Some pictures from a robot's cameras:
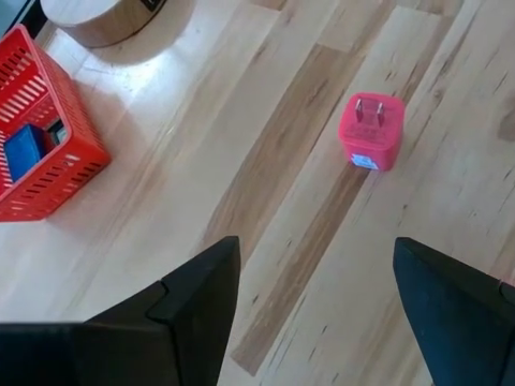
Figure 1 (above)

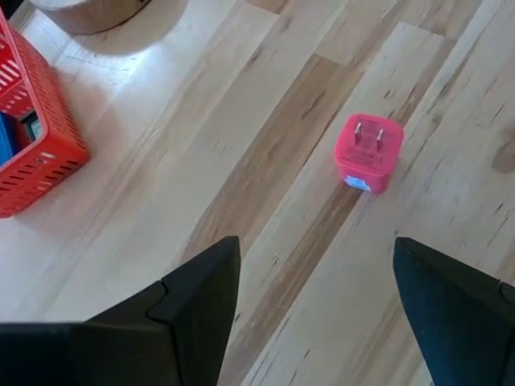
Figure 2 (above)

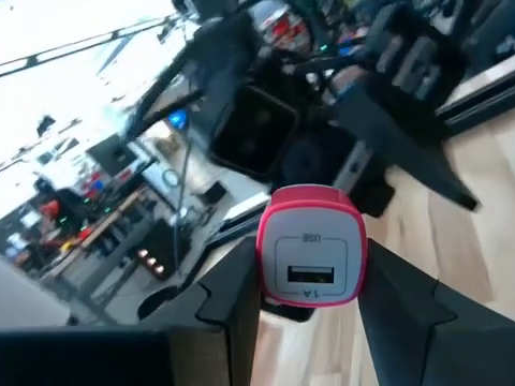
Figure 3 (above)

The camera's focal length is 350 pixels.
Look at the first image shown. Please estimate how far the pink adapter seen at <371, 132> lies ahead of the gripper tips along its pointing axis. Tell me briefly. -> 4 inches.
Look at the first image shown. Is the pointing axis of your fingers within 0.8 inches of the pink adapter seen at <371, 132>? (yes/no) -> No
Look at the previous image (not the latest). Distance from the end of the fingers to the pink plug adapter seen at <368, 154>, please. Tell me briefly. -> roughly 4 inches
